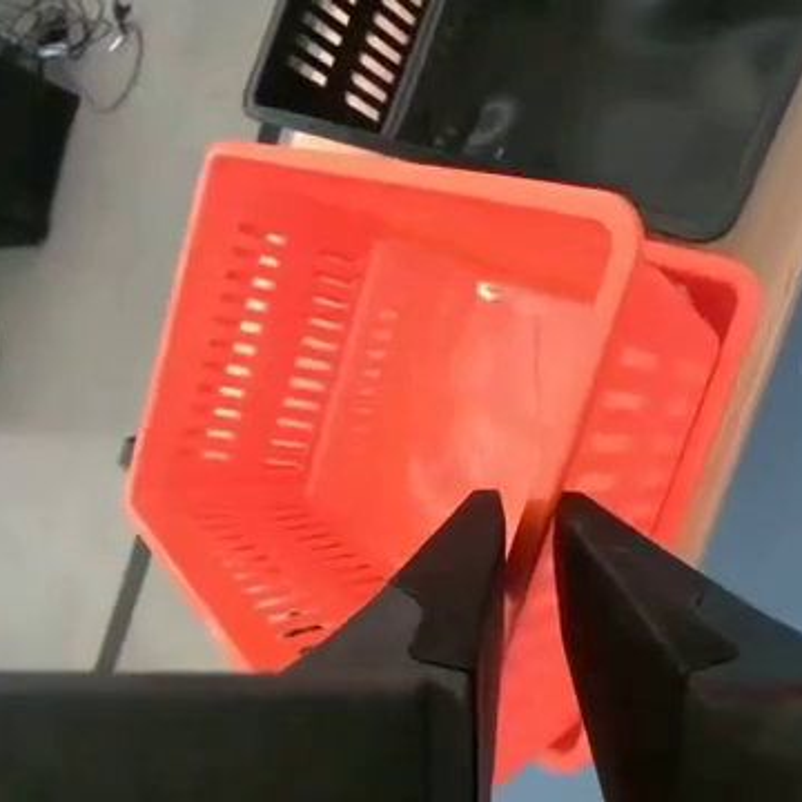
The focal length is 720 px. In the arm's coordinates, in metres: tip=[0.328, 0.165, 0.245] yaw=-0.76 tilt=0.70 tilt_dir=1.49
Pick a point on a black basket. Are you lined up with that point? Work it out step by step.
Black basket: pixel (620, 96)
Spot straight below the gripper: (745, 536)
Error right in the picture ~ -0.009 m
Error up in the picture ~ 0.139 m
Picture right, in the arm's axes = (cos(yaw), sin(yaw)) = (cos(-0.76), sin(-0.76)) = (0.725, -0.689)
Picture up, in the arm's axes = (-sin(yaw), cos(yaw)) = (0.689, 0.725)
Move = error right * picture right + error up * picture up = -0.009 * (0.725, -0.689) + 0.139 * (0.689, 0.725) = (0.089, 0.107) m
Target = tip + move = (0.328, 0.165) + (0.089, 0.107) = (0.417, 0.272) m
Length of the move = sqrt(0.089**2 + 0.107**2) = 0.139 m
Lined up (within 0.02 m)? 0.139 >= 0.02, so no
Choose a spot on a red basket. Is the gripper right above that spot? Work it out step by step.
Red basket: pixel (442, 337)
Spot straight below the gripper: (745, 536)
Error right in the picture ~ -0.059 m
Error up in the picture ~ 0.057 m
Picture right, in the arm's axes = (cos(yaw), sin(yaw)) = (cos(-0.76), sin(-0.76)) = (0.725, -0.689)
Picture up, in the arm's axes = (-sin(yaw), cos(yaw)) = (0.689, 0.725)
Move = error right * picture right + error up * picture up = -0.059 * (0.725, -0.689) + 0.057 * (0.689, 0.725) = (-0.004, 0.082) m
Target = tip + move = (0.328, 0.165) + (-0.004, 0.082) = (0.324, 0.247) m
Length of the move = sqrt((-0.004)**2 + 0.082**2) = 0.082 m
Lined up (within 0.02 m)? 0.082 >= 0.02, so no
